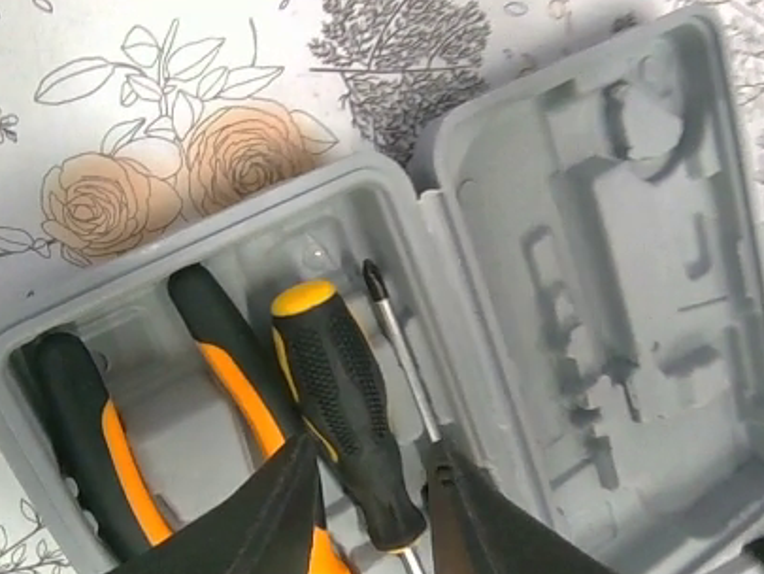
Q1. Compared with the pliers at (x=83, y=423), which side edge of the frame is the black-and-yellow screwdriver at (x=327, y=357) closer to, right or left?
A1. right

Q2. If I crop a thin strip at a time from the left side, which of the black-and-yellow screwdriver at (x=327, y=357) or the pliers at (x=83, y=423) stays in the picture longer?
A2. the black-and-yellow screwdriver

